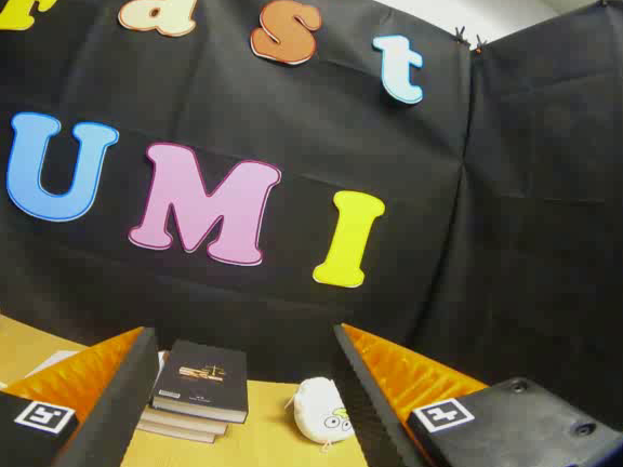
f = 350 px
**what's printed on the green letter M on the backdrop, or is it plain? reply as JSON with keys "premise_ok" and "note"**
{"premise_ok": false, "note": "The M is pink, not green, and it's plain apart from a darker outline."}

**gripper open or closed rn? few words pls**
Open, jaws apart

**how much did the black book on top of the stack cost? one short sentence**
Can't tell the book's price from the photo.

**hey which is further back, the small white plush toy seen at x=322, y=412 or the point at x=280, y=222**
That's the point at x=280, y=222.

